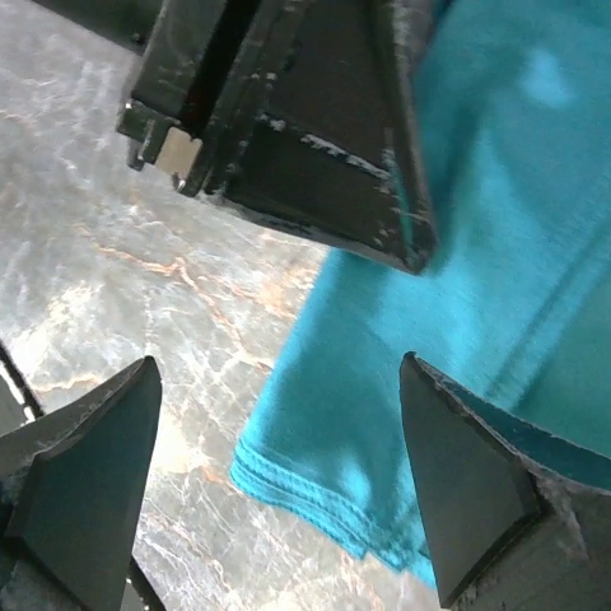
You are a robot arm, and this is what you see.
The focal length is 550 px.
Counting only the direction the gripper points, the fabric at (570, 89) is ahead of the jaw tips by 73 mm.
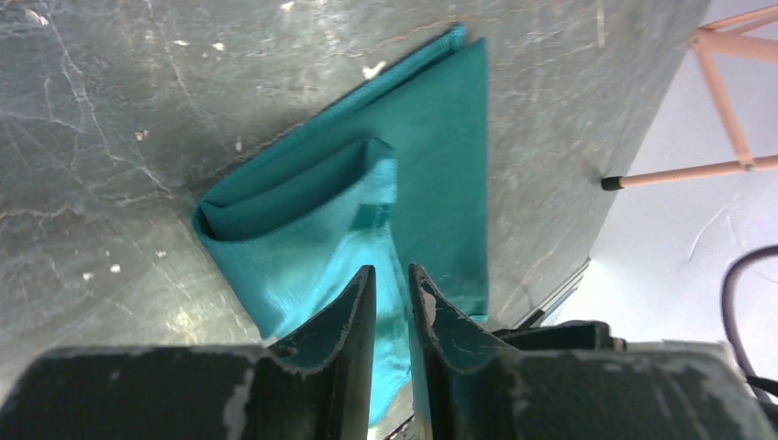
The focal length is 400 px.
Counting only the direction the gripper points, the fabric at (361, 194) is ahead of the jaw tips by 28 mm.
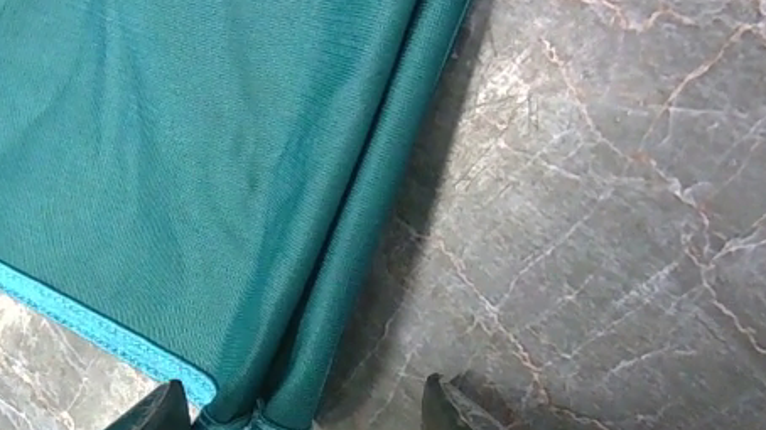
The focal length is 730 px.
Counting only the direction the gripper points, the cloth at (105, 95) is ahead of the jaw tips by 82 mm.
